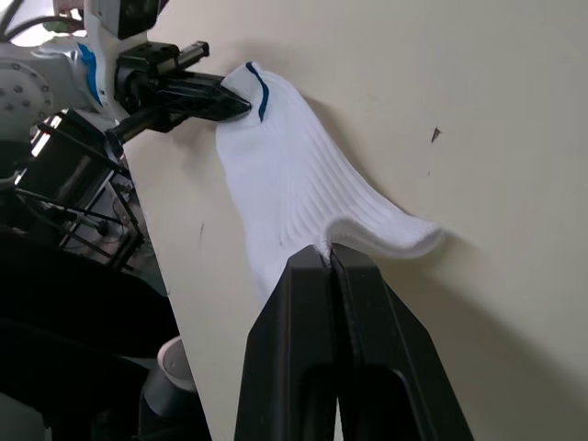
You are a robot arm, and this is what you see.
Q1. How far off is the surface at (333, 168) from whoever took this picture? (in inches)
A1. Looks like 6.4 inches.

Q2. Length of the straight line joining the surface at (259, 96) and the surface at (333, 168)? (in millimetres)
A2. Straight line: 99 millimetres.

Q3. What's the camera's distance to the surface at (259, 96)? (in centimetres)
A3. The camera is 23.3 centimetres from the surface at (259, 96).

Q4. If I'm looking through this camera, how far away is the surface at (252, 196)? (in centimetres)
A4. 20.4 centimetres, roughly.

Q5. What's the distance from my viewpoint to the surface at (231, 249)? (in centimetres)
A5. Depth: 20.1 centimetres.

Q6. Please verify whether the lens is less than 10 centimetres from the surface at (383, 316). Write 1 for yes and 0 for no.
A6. 1

